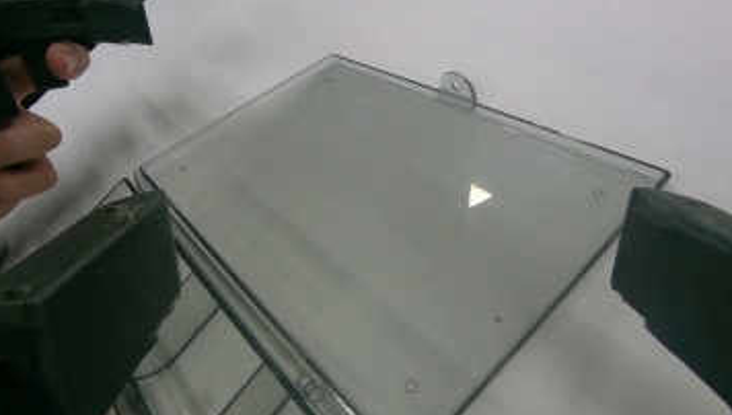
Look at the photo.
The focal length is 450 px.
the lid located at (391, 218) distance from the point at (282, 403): 8.3 cm.
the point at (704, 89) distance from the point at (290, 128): 18.5 cm.
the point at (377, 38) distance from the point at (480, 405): 20.1 cm.
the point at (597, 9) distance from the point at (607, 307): 13.9 cm.
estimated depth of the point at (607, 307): 13.7 cm.
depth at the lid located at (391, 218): 18.7 cm.
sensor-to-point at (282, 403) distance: 16.3 cm.
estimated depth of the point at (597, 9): 20.0 cm.
